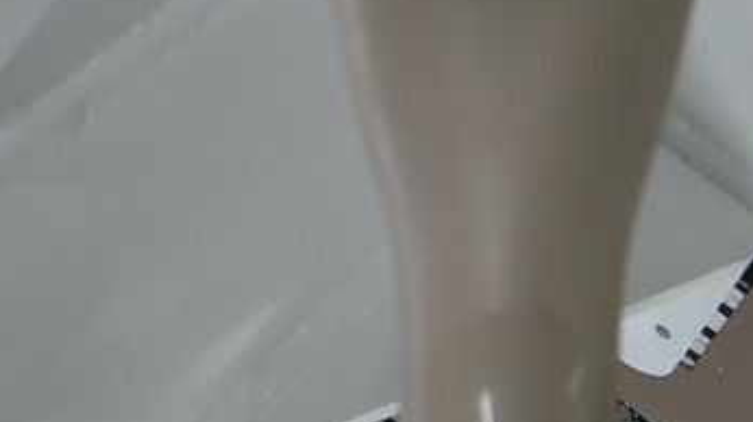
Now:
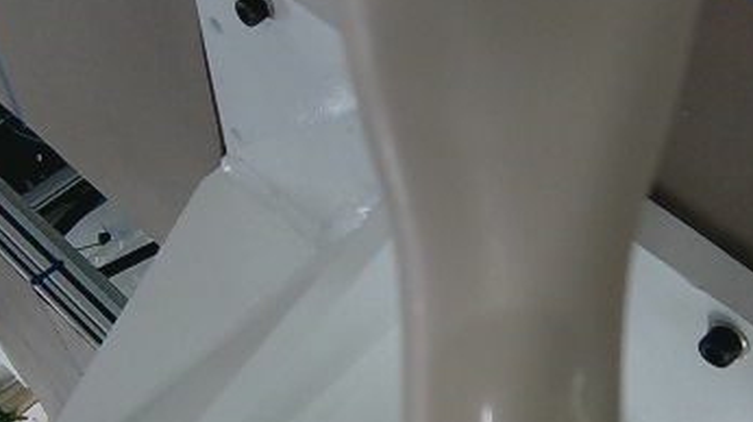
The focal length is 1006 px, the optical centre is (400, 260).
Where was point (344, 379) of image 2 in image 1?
out of view
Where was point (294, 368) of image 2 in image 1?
out of view
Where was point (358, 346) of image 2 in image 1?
out of view
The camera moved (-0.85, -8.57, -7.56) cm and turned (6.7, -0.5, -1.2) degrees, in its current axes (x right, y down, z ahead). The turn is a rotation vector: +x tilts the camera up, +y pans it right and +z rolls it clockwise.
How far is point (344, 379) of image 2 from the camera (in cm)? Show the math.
Match in image 1: out of view, so can't triangulate
Estimated depth ≈ 31.3 cm
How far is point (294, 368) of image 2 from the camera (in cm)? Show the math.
Match in image 1: out of view, so can't triangulate
Estimated depth ≈ 28.0 cm
